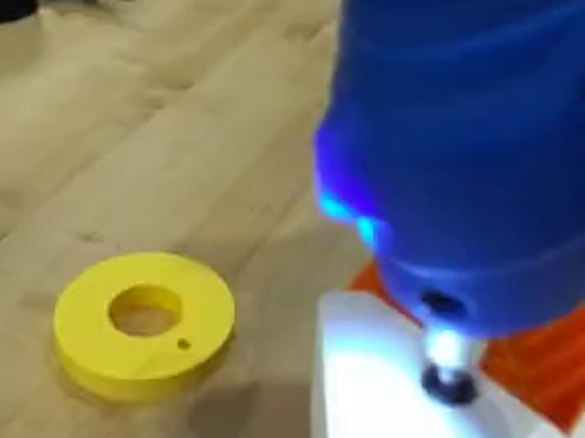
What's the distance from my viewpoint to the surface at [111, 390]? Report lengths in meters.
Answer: 0.342 meters
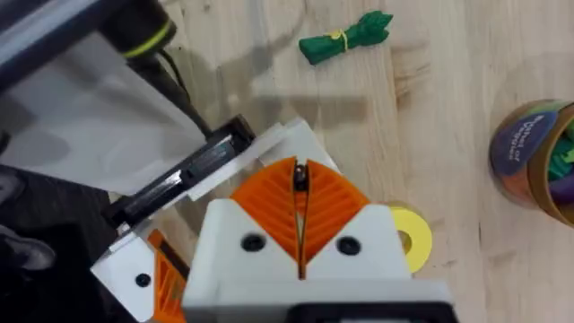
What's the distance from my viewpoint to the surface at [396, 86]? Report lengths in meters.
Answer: 0.389 meters
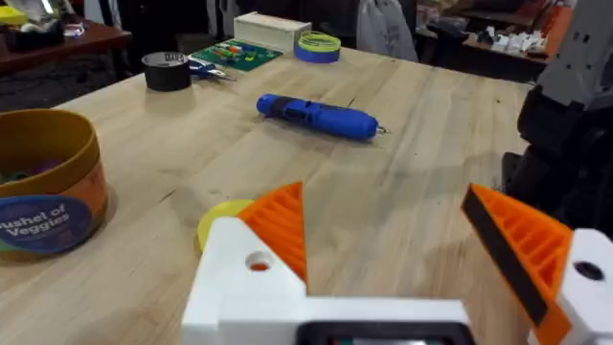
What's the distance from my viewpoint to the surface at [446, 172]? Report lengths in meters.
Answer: 0.513 meters
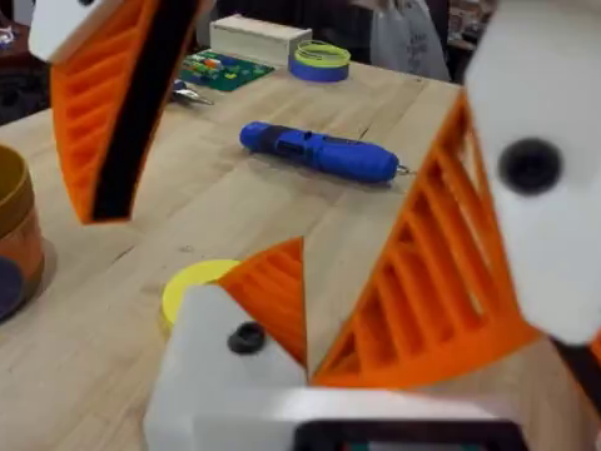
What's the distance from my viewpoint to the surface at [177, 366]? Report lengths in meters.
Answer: 0.099 meters
